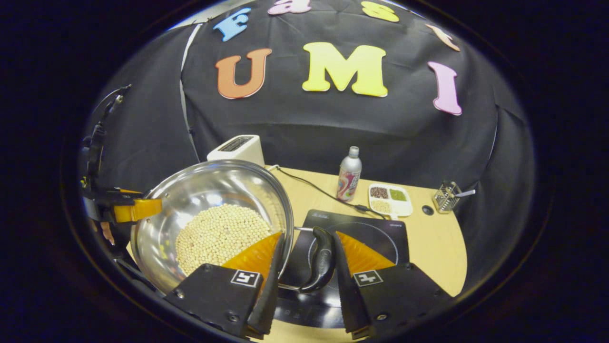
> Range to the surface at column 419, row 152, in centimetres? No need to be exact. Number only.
57
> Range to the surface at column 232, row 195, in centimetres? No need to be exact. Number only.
23
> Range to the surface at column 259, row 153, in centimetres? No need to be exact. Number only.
61
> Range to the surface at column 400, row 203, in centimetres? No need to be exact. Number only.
45
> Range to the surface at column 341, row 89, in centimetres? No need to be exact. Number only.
54
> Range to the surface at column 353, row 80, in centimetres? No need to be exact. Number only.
51
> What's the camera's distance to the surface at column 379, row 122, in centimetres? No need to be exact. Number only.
56
